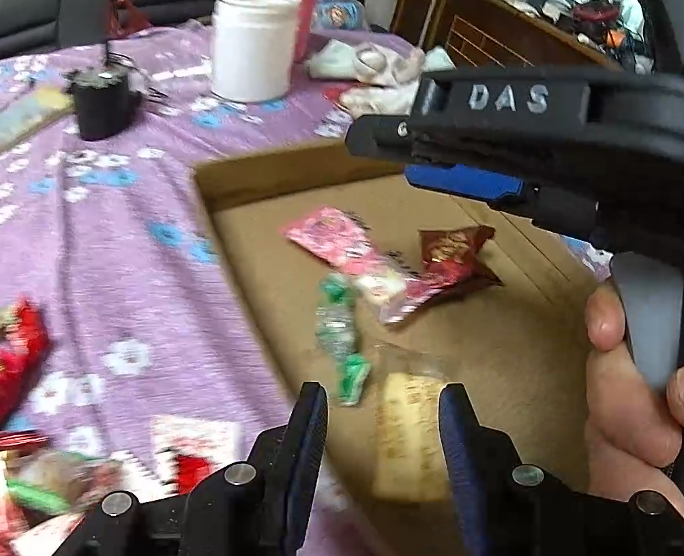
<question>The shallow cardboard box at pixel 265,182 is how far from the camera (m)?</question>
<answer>0.282</answer>
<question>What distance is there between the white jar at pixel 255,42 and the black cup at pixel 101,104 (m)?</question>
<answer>0.151</answer>
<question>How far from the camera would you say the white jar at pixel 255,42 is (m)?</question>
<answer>0.343</answer>
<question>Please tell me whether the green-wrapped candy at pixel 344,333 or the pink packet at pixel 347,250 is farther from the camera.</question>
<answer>pink packet</answer>
